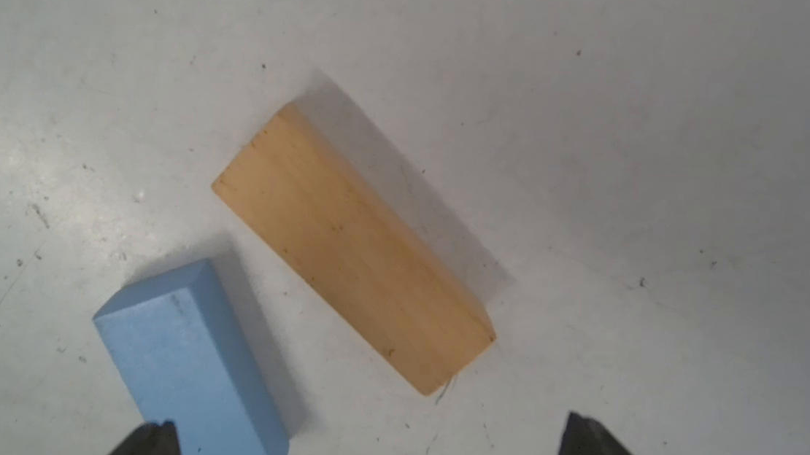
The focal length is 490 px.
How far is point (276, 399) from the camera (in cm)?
14.4
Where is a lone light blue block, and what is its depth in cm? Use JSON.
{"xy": [199, 385], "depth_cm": 12.6}
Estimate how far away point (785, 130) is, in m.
0.12
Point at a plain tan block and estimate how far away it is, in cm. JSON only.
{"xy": [350, 247], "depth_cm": 11.5}
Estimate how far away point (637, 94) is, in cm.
12.1
